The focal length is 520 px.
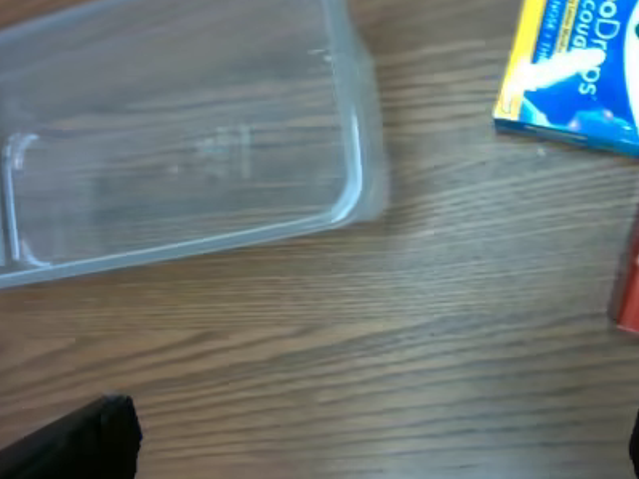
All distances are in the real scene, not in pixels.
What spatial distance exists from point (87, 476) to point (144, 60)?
304mm

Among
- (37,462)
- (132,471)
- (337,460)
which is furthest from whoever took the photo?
(337,460)

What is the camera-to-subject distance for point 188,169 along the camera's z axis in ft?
1.208

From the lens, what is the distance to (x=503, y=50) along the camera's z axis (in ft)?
0.954

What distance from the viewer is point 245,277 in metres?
0.350

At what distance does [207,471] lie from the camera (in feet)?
1.171

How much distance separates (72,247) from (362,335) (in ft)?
0.754

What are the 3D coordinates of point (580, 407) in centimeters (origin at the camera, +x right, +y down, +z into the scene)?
(14.3, 9.3, 27.1)

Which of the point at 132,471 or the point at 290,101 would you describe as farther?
the point at 290,101

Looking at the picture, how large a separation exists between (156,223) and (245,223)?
0.230 feet

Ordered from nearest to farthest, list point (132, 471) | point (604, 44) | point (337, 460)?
point (132, 471)
point (604, 44)
point (337, 460)

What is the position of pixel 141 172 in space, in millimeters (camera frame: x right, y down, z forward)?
(-124, -48, 382)

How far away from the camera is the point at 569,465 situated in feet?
0.893

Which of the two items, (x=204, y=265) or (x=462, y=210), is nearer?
(x=462, y=210)

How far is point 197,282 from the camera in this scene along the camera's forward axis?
0.364m

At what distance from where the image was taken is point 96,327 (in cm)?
39.4

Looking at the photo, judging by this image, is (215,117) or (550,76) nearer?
(550,76)

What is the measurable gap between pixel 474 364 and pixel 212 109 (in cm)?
23.8

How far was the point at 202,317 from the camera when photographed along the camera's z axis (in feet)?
1.186

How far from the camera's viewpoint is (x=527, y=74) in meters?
0.258

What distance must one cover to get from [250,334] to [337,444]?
0.089 meters

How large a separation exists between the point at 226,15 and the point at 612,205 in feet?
0.772

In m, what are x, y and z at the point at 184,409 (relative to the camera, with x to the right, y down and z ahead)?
(-0.090, 0.115, 0.365)
